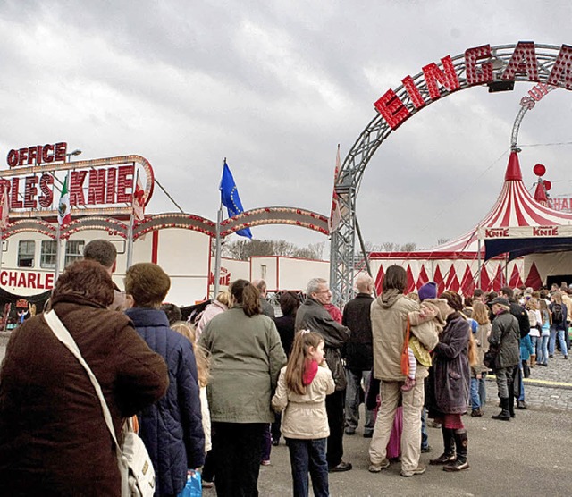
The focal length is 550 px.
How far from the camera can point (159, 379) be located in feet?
7.80

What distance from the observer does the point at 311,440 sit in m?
4.38

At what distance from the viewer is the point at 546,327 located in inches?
502

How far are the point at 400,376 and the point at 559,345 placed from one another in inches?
445

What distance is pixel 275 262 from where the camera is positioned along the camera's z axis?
1232 inches

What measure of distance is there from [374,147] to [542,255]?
41.9ft

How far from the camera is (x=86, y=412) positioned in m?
2.17

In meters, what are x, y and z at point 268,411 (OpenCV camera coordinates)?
(-0.13, 1.24, 4.19)

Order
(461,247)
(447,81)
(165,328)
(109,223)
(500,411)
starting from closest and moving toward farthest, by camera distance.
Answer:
1. (165,328)
2. (500,411)
3. (447,81)
4. (109,223)
5. (461,247)

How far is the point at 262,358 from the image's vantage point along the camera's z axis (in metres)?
4.26

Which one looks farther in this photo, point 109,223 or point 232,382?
point 109,223

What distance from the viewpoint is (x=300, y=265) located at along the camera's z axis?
32875mm

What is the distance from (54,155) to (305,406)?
25391mm

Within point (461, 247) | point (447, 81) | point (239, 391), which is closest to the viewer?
point (239, 391)

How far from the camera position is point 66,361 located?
2156 mm

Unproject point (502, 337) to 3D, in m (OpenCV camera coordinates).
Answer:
(3.06, 1.26, 7.77)

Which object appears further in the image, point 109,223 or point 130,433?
point 109,223

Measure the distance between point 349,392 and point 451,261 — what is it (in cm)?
1612

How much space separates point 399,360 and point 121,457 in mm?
3611

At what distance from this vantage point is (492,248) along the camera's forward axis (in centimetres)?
1956

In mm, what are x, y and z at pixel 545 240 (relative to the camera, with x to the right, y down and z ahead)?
(9014, -264, 19078)

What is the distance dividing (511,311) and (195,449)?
273 inches

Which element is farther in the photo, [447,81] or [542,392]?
[447,81]
